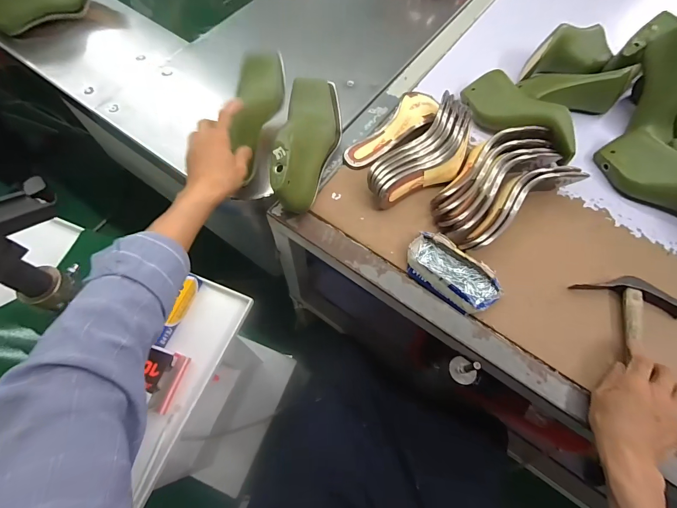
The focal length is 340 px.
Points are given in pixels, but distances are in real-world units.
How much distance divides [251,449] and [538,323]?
0.817 metres

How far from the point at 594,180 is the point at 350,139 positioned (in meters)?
0.420

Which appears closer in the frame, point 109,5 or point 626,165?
point 626,165

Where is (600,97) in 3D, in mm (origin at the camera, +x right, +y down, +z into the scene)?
(487, -290, 626)

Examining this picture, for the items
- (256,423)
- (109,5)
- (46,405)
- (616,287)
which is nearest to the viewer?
(46,405)

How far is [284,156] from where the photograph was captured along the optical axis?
1.527 ft

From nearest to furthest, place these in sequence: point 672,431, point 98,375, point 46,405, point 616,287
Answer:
1. point 46,405
2. point 98,375
3. point 672,431
4. point 616,287

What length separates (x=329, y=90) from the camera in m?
0.559

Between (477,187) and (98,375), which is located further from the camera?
(477,187)

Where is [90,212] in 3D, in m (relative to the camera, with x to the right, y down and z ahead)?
(-1.008, -0.170, 1.368)

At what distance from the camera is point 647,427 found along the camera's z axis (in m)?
0.364

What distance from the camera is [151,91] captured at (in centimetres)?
66.0

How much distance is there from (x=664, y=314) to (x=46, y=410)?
69.4 centimetres

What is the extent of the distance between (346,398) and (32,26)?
0.992 meters

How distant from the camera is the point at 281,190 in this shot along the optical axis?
466 mm

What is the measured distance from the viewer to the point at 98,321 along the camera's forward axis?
27.8 centimetres

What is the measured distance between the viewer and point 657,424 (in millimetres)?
367

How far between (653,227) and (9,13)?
1237 mm

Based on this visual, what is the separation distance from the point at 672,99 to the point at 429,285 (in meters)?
0.546

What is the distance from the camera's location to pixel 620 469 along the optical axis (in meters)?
0.354

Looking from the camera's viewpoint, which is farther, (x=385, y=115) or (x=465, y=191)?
(x=385, y=115)

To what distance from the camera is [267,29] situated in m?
0.727

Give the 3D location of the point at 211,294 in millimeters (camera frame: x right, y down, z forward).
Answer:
(-213, 67, 566)
